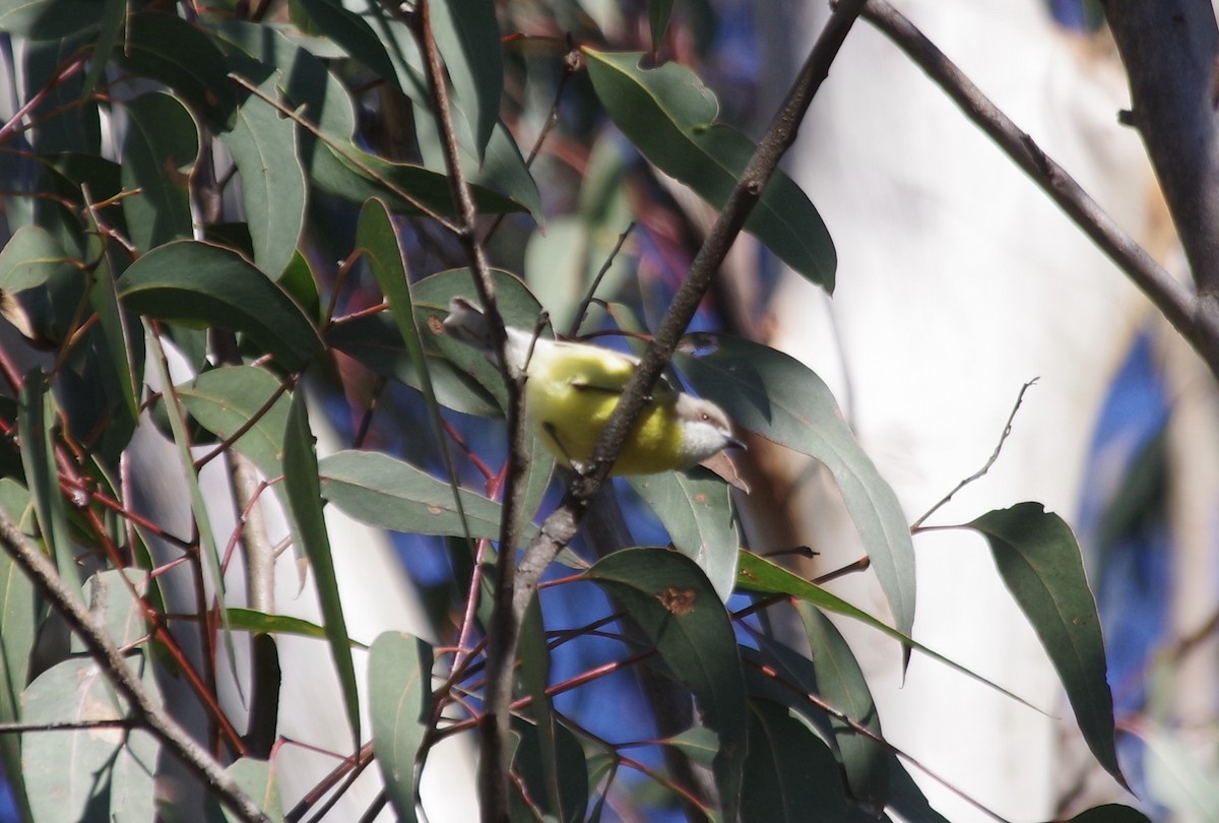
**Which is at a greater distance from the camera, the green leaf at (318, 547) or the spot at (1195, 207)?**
Looking at the green leaf at (318, 547) and the spot at (1195, 207), the one further back is the spot at (1195, 207).

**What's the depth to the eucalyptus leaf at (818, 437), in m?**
Relative to the camera, the eucalyptus leaf at (818, 437) sits at a depth of 0.627 m.

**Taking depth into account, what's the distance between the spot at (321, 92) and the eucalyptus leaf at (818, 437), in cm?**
The eucalyptus leaf at (818, 437) lies at a distance from the spot at (321, 92) of about 23.0 cm.

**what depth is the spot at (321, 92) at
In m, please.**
The camera sees the spot at (321, 92) at a depth of 0.677 m.

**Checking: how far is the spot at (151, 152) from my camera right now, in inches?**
The spot at (151, 152) has a depth from the camera of 25.1 in.

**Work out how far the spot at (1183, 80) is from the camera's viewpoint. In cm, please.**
The distance between the lens and the spot at (1183, 80) is 61.2 cm.

